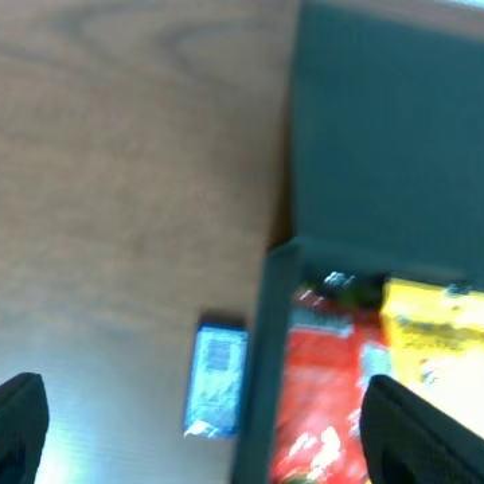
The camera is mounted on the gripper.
If I stand where the camera is, which way do I move my hand to go from the yellow packet located at (x=464, y=338) to the red snack packet located at (x=336, y=355), left or right?

left

From the camera's view, would pushing the yellow packet located at (x=464, y=338) on its left side make it slide toward the red snack packet located at (x=336, y=355)?

no

